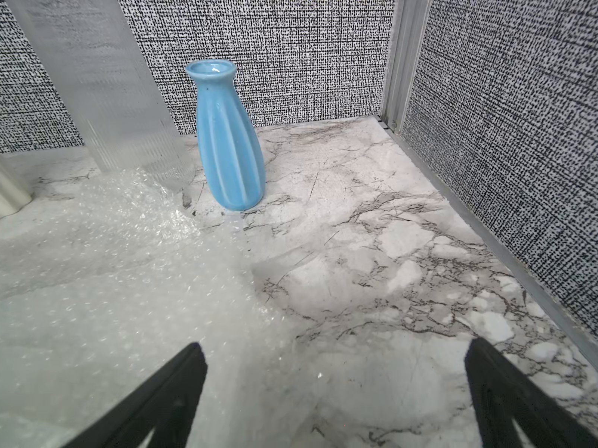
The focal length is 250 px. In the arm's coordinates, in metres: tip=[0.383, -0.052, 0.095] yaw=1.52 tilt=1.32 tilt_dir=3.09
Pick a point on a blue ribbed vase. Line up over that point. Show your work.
Blue ribbed vase: pixel (227, 143)
Where the gripper would land: (327, 422)
Error right in the picture ≈ -0.090 m
Error up in the picture ≈ 0.166 m
Picture right, in the arm's axes = (cos(yaw), sin(yaw)) = (cos(1.52), sin(1.52)) = (0.051, 0.999)
Picture up, in the arm's axes = (-sin(yaw), cos(yaw)) = (-0.999, 0.051)
Move = error right · picture right + error up · picture up = -0.090 · (0.051, 0.999) + 0.166 · (-0.999, 0.051) = (-0.170, -0.081) m
New position = tip + move = (0.383, -0.052) + (-0.170, -0.081) = (0.213, -0.133) m
Distance to move = √((-0.170)² + (-0.081)²) = 0.188 m
Lined up before moving (within 0.02 m)? 0.188 ≥ 0.02, so no
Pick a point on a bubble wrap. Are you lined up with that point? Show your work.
Bubble wrap: pixel (94, 291)
Where the gripper would land: (327, 422)
Error right in the picture ≈ -0.193 m
Error up in the picture ≈ 0.077 m
Picture right, in the arm's axes = (cos(yaw), sin(yaw)) = (cos(1.52), sin(1.52)) = (0.051, 0.999)
Picture up, in the arm's axes = (-sin(yaw), cos(yaw)) = (-0.999, 0.051)
Move = error right · picture right + error up · picture up = -0.193 · (0.051, 0.999) + 0.077 · (-0.999, 0.051) = (-0.087, -0.189) m
New position = tip + move = (0.383, -0.052) + (-0.087, -0.189) = (0.296, -0.241) m
Distance to move = √((-0.087)² + (-0.189)²) = 0.208 m
Lined up (within 0.02 m)? 0.208 ≥ 0.02, so no
